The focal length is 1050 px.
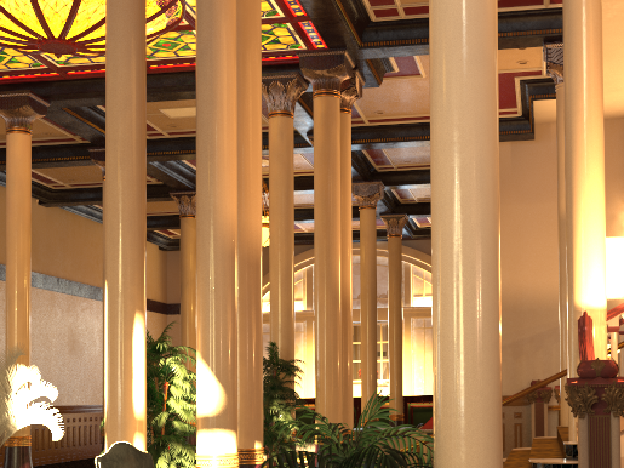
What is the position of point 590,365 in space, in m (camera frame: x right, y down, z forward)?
(2.02, 0.94, 7.38)

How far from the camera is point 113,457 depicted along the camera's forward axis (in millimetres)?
7485

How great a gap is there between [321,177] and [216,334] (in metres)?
5.32

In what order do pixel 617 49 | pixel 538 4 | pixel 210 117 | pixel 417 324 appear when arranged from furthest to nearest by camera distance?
pixel 417 324, pixel 617 49, pixel 538 4, pixel 210 117

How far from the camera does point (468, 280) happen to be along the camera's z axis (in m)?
5.18

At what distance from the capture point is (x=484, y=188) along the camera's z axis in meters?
5.27

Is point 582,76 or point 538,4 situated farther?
point 538,4

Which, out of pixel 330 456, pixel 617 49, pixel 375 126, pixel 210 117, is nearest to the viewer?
pixel 330 456

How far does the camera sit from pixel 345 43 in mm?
13848

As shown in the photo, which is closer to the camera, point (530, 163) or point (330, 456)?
point (330, 456)

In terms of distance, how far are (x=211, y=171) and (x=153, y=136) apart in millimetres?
10843

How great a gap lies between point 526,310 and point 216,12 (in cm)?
1118

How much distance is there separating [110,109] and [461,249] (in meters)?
5.10

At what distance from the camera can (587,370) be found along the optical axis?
7401 mm

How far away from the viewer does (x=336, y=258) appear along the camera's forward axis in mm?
13844

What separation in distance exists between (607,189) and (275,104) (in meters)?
7.10

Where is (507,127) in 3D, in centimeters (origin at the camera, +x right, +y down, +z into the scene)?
(341, -184, 1860)

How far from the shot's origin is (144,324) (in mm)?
9317

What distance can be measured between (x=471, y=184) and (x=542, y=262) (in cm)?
1425

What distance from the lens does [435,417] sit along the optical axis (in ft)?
17.1

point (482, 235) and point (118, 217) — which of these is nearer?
point (482, 235)

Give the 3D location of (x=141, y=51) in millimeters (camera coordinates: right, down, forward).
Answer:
(-1500, -1574, 9641)

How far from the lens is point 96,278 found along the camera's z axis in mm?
27455
